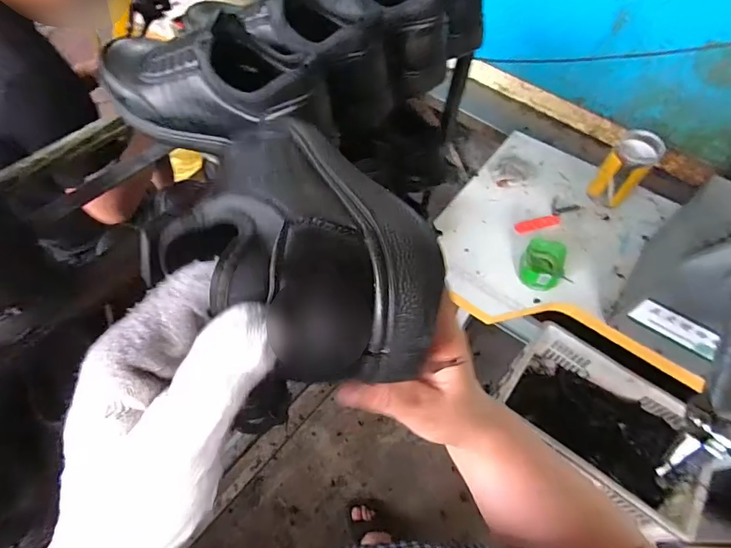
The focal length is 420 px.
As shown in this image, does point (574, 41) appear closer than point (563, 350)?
Yes

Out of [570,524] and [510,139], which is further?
[510,139]

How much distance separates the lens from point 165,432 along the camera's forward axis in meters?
0.14

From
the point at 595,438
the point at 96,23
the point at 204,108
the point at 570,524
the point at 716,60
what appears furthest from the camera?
the point at 595,438

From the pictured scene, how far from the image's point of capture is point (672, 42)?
3.650ft

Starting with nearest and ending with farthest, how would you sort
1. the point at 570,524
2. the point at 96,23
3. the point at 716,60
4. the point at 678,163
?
the point at 570,524, the point at 96,23, the point at 716,60, the point at 678,163

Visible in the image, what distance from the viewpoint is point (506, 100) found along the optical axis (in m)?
1.39

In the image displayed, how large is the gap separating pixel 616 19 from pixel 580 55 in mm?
122

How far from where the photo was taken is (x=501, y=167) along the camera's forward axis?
44.06 inches

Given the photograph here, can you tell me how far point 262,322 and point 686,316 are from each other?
847mm

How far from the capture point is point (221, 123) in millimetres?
375

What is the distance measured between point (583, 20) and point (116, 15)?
1252mm

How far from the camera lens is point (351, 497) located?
4.643 ft

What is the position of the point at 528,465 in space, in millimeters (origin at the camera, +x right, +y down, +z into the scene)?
(117, 139, 313)

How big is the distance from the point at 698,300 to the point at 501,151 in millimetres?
648

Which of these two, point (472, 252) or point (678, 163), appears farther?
point (678, 163)

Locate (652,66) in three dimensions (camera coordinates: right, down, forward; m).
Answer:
(0.774, -0.562, 1.170)

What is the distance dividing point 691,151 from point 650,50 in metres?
0.29

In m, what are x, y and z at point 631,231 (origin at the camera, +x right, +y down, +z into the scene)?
(0.677, -0.110, 1.108)

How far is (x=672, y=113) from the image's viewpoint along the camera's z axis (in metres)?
1.19

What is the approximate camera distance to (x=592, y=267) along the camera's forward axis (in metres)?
0.97

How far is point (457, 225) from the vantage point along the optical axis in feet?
3.29

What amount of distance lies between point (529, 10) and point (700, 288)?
1.03 metres
